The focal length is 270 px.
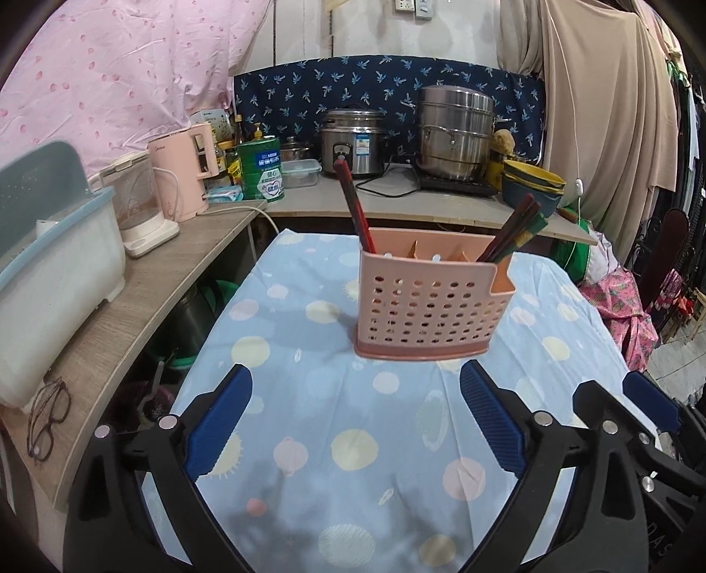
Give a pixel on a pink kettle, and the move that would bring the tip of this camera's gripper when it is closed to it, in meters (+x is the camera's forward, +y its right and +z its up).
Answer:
(183, 176), offset (0.415, -0.428, 0.312)

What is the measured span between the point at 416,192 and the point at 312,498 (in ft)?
2.74

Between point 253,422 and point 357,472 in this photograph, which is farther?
point 253,422

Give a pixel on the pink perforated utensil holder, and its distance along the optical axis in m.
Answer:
(426, 303), 0.273 m

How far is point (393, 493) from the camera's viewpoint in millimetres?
195

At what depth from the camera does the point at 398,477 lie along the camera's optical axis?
20.8 centimetres

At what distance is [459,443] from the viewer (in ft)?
0.76

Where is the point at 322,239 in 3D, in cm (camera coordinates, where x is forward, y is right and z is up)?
(57.4, -6.6, 10.0)

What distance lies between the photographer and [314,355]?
0.33 metres

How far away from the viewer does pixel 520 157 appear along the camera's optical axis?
0.89 m

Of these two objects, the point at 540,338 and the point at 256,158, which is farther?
the point at 256,158

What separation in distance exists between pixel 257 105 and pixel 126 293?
1.08m

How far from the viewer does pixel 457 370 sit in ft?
1.01

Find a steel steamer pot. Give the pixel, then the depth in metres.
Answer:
(455, 132), 0.696 metres

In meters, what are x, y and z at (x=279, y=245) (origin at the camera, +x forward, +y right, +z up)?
(0.552, -0.156, 0.086)

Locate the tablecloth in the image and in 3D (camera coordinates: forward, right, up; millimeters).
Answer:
(309,441), at (239, -44, -156)

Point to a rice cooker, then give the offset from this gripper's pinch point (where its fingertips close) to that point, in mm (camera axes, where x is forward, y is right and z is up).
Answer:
(353, 140), offset (698, 0, 528)

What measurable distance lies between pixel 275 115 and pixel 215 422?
1320 mm

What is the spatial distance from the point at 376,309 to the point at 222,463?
235 millimetres

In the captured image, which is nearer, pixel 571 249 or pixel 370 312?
pixel 370 312

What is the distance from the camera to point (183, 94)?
0.68 metres

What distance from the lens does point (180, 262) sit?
432mm
